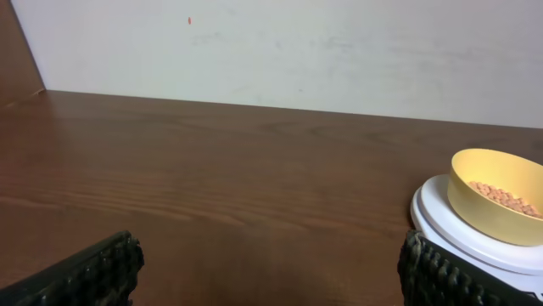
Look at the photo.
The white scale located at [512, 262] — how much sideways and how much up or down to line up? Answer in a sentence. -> You point straight at the white scale after moving 8.7 inches to the right and 5.1 inches down.
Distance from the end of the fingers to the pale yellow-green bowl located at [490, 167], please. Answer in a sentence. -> The distance from the fingertips to the pale yellow-green bowl is 13.7 inches.
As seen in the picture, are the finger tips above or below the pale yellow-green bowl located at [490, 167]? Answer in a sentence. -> The finger tips appear below the pale yellow-green bowl located at [490, 167] in the picture.
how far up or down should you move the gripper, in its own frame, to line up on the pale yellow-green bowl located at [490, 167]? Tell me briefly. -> It's 3.4 inches down in the gripper's frame.
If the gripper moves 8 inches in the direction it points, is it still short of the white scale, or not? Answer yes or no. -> No
